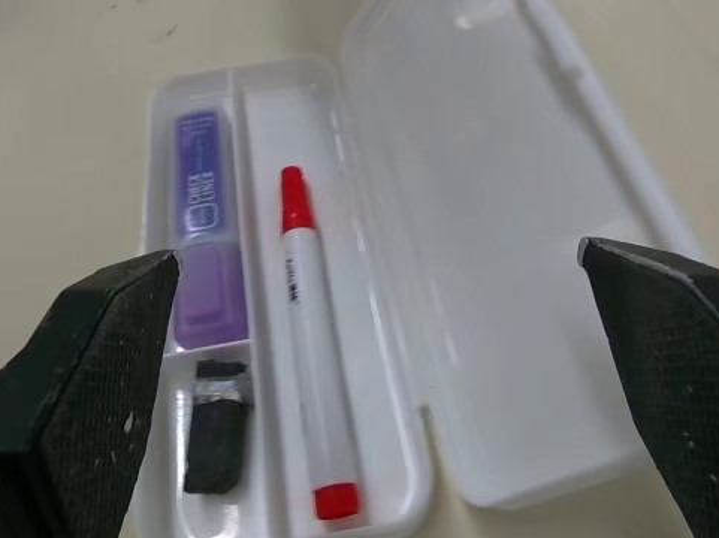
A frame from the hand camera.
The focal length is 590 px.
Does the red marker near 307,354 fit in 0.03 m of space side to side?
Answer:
Yes.
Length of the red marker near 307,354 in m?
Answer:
0.129
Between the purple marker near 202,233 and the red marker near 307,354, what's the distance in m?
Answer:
0.061
